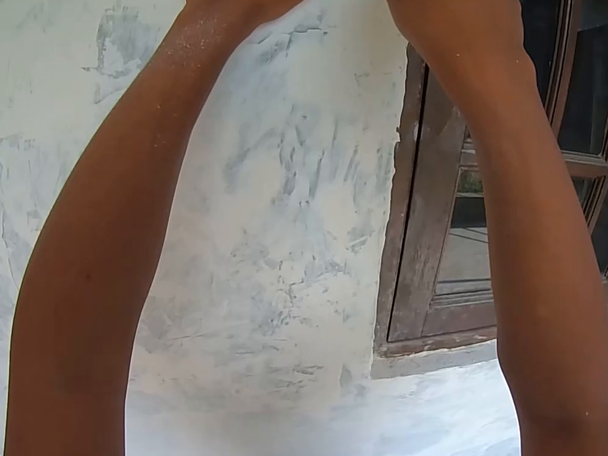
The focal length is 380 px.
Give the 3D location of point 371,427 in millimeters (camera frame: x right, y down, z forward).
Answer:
(110, 344, 575)

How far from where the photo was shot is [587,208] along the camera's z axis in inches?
17.31

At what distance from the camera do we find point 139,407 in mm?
484

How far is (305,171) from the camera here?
339 millimetres

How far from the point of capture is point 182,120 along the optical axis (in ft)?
0.69

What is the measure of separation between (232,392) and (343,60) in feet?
1.43

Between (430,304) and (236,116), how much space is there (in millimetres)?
352

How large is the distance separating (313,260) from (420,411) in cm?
38.5

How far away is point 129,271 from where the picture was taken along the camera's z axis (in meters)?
0.19

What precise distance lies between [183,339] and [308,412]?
232 millimetres

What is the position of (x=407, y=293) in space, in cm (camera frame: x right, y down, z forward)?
(13.3, 8.5, 46.8)

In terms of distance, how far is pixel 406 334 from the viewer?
0.51 meters

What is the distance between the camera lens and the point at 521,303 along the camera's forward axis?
0.18 metres

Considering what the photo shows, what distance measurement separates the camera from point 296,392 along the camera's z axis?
491 mm

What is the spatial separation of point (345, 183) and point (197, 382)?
13.02 inches

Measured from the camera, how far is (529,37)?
347 mm

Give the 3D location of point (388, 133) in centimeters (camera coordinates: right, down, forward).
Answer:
(7.4, -8.6, 32.6)
